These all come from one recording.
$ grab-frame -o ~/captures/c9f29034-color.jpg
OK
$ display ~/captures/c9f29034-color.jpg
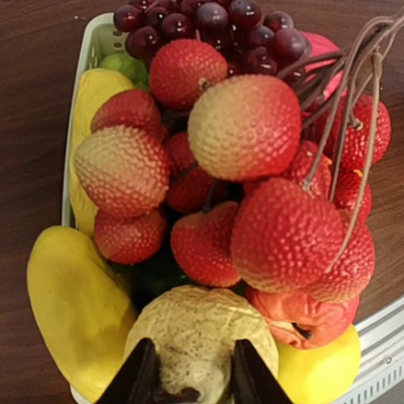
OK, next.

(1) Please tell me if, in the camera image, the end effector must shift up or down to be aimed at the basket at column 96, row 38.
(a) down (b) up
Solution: b
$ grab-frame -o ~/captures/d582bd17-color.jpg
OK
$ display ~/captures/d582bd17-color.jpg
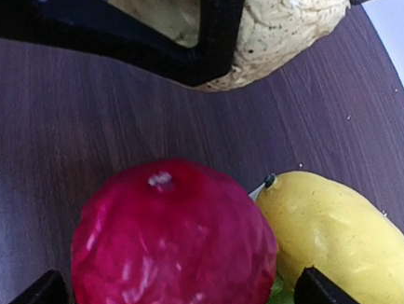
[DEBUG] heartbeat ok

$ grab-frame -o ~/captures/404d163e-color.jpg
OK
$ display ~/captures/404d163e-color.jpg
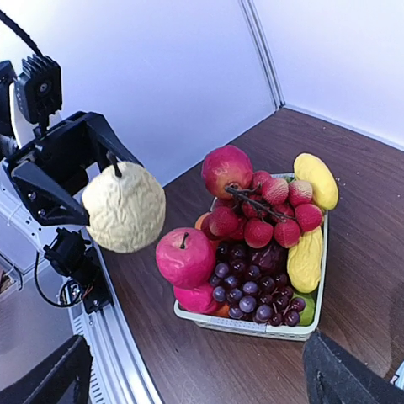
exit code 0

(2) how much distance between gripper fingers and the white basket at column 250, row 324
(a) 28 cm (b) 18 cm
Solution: a
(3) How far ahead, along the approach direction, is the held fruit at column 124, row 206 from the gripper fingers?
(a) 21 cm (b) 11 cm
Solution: b
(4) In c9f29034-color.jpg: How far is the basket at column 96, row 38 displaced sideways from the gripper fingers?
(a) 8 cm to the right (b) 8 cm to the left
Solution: b
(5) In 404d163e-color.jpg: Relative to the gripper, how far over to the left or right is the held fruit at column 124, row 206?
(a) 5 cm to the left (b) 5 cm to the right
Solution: a
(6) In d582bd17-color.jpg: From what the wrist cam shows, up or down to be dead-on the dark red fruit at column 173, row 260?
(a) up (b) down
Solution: a
